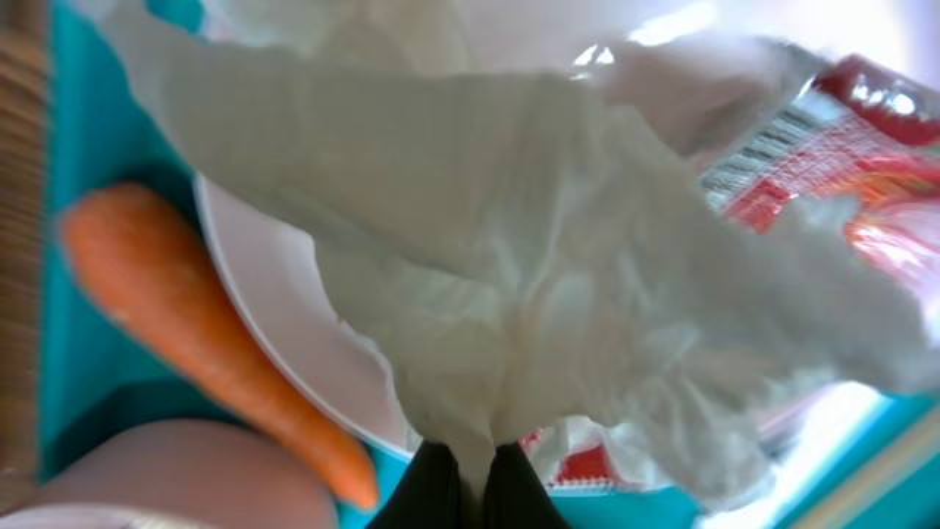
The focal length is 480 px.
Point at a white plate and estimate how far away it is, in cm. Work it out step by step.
Position in the image: (262, 250)
Endpoints: (228, 194), (372, 442)
Span in pixels = √((372 - 228)² + (442 - 194)²) = 287 px
True span ≈ 8.4 cm
Depth = focal length × true span / span in pixels = 480 × 8.4 / 287 = 14.0 cm
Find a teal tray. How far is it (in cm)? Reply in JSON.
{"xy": [109, 390], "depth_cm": 16.9}
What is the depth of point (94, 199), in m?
0.113
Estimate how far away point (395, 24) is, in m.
0.114
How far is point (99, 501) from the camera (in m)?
0.130
